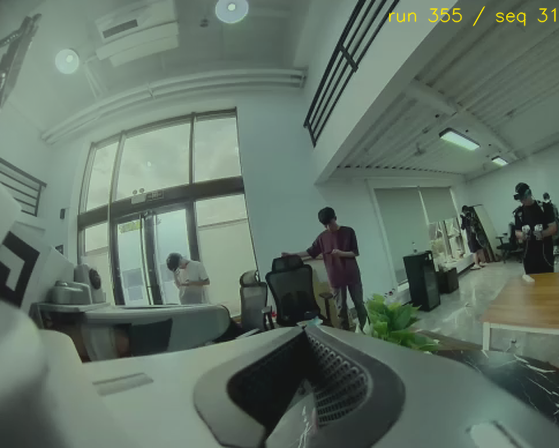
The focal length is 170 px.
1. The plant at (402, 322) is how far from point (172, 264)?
243.1 cm
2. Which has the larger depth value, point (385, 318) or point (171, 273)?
point (171, 273)
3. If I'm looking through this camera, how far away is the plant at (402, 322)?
34.9 cm
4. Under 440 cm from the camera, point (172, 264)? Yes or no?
yes
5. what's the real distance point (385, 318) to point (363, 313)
165.5 cm
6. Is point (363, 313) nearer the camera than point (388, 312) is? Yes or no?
no
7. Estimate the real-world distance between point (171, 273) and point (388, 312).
318.5 cm
